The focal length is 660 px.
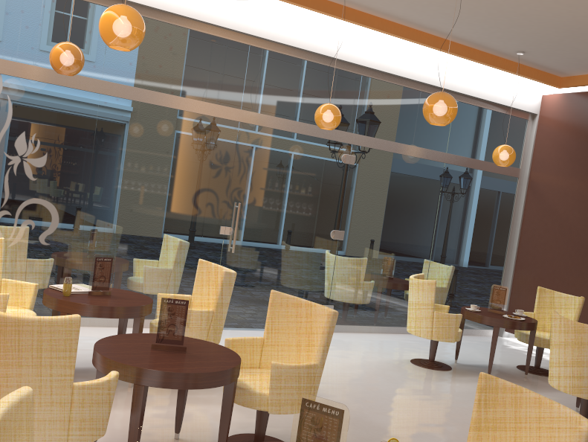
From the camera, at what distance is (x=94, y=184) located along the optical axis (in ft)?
23.1

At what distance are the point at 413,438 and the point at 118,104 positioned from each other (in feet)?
14.9

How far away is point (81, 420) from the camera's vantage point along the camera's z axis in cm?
315

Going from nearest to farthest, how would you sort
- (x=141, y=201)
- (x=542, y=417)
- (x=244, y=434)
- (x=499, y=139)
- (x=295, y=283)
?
1. (x=542, y=417)
2. (x=244, y=434)
3. (x=141, y=201)
4. (x=295, y=283)
5. (x=499, y=139)

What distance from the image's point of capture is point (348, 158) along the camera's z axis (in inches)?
340

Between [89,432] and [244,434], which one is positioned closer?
[89,432]

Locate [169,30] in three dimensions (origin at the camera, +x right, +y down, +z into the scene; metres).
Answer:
(-1.37, -2.10, 7.29)

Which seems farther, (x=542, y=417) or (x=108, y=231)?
(x=108, y=231)

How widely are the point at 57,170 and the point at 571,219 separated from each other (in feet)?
22.9

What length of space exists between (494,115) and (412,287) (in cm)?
368

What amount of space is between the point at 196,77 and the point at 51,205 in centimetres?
214

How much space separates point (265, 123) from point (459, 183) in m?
3.29

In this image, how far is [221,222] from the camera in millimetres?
7819

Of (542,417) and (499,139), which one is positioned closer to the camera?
(542,417)

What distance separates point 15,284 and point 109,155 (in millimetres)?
2006

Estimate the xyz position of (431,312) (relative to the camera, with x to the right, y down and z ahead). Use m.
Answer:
(1.53, 1.02, 7.30)

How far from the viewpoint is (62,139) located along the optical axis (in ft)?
22.4

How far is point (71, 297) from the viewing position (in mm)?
5167

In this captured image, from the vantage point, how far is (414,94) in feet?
29.8

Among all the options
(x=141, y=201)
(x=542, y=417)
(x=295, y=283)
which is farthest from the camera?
(x=295, y=283)

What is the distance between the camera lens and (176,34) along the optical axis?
289 inches

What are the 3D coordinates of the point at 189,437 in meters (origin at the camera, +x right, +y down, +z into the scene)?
(-0.71, 1.46, 4.42)

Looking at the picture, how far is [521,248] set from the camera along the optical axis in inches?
402
